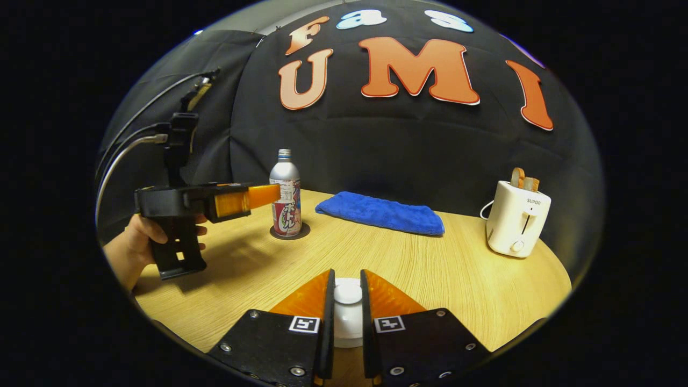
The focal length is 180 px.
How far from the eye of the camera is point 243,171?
2.751 ft

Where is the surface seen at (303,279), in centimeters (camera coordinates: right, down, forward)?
(-5.9, 13.1, 21.6)

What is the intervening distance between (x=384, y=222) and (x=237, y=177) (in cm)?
89.8

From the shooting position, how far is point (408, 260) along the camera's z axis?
10.38 inches

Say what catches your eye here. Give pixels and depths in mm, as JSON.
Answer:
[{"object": "white teacup lid", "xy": [347, 293], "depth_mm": 109}]

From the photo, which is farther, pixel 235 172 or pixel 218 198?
pixel 235 172

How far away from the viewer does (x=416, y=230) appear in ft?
1.17

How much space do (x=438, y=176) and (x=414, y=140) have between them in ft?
0.44

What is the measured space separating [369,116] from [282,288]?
53.1 centimetres

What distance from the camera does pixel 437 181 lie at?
0.45m

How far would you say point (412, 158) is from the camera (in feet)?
1.50

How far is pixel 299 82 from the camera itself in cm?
54.1

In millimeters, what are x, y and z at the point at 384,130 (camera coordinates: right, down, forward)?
(115, -229, 467)

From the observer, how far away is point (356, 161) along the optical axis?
54.6 cm

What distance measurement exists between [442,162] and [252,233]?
52.4 cm

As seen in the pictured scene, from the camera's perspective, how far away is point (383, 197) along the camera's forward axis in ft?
1.79

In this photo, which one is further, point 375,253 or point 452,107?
point 452,107

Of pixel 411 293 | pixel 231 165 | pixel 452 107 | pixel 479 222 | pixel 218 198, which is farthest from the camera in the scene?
pixel 231 165
